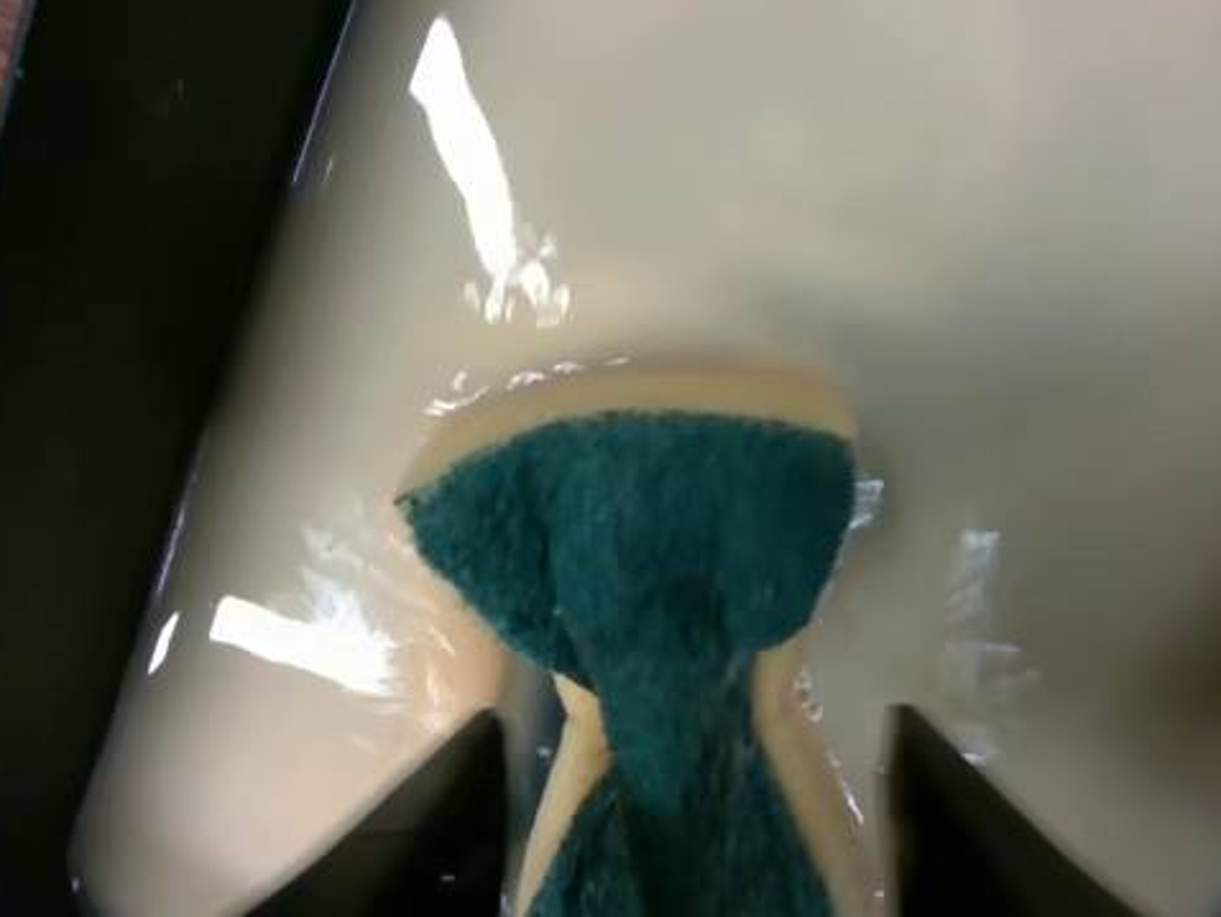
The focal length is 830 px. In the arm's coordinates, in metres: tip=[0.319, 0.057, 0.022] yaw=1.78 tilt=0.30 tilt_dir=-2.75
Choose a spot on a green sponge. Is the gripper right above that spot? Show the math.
Green sponge: at (629, 532)
Spot straight below the gripper: (692, 753)
Error right in the image ≈ -0.007 m
Error up in the image ≈ 0.027 m
Image right, in the arm's axes = (cos(yaw), sin(yaw)) = (cos(1.78), sin(1.78)) = (-0.208, 0.978)
Image up, in the arm's axes = (-sin(yaw), cos(yaw)) = (-0.978, -0.208)
Move = error right · image right + error up · image up = -0.007 · (-0.208, 0.978) + 0.027 · (-0.978, -0.208) = (-0.025, -0.012) m
New position = tip + move = (0.319, 0.057) + (-0.025, -0.012) = (0.294, 0.045) m
Distance to move = √((-0.025)² + (-0.012)²) = 0.028 m
Lined up (within 0.02 m)? 0.028 ≥ 0.02, so no
